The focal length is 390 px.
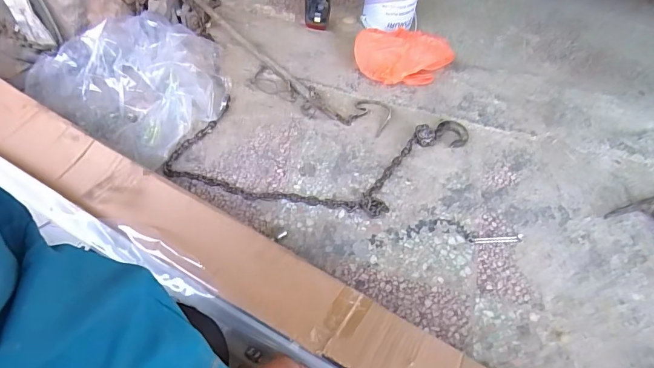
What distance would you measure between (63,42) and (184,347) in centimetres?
97.7

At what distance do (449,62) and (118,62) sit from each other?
0.82m

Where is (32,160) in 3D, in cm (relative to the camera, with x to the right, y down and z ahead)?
(-53.6, -4.2, 70.9)

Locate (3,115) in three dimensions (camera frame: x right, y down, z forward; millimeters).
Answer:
(-610, -128, 736)

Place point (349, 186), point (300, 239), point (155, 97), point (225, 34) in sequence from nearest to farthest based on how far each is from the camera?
point (300, 239) → point (349, 186) → point (155, 97) → point (225, 34)

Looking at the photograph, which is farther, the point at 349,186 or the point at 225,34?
the point at 225,34

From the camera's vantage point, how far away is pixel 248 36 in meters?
1.14

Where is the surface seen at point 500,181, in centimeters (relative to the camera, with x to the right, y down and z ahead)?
(38.2, -0.6, 85.8)

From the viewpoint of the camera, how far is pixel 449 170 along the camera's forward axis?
34.02 inches

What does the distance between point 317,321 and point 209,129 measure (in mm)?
545

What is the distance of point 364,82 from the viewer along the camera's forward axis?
38.91 inches

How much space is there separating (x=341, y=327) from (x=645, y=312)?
22.97 inches

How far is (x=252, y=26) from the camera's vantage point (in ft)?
3.79

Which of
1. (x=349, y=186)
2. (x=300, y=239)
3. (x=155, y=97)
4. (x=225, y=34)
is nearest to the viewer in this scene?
(x=300, y=239)

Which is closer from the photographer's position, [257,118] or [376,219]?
[376,219]

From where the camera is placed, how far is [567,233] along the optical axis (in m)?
0.79

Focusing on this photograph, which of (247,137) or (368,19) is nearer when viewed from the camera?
(247,137)

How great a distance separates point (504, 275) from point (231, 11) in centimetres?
104.5

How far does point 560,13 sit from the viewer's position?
127.8 cm

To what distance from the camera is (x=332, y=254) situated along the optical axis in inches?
29.12

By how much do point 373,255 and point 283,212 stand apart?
0.648 ft

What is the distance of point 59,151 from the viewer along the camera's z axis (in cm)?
71.7

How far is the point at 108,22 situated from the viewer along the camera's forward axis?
95.6 centimetres
